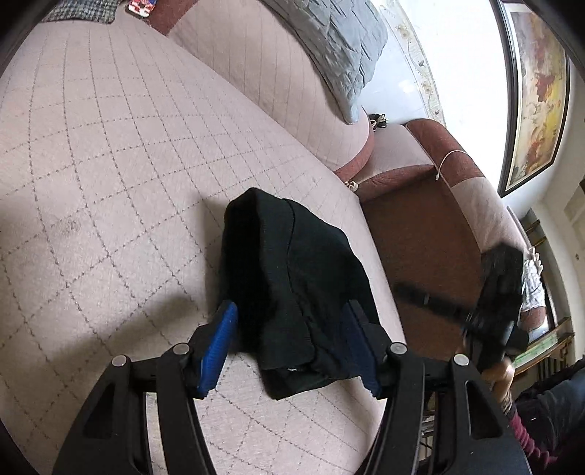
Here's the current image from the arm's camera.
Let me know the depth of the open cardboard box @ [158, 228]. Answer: Not in frame
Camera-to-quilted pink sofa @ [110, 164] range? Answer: 4.4 in
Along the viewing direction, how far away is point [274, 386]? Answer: 5.9 in
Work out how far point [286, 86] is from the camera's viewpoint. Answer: 16.6 in
